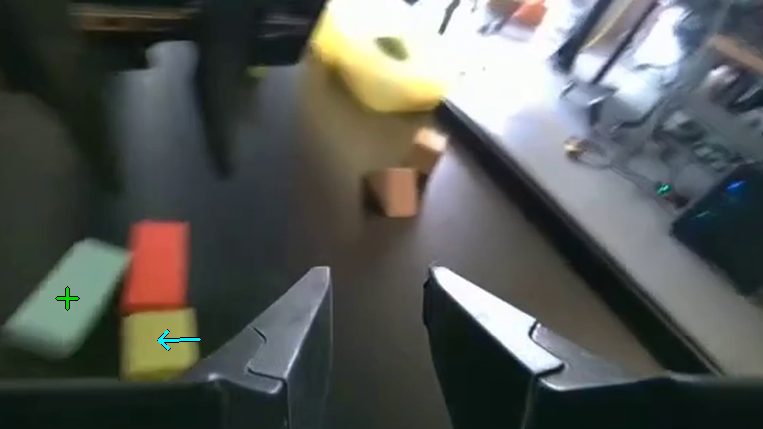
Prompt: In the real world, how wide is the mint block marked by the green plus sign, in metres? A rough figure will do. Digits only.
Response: 0.04

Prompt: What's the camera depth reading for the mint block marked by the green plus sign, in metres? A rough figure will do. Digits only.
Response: 0.24

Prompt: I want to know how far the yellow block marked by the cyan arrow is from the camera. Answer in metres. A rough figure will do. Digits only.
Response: 0.22

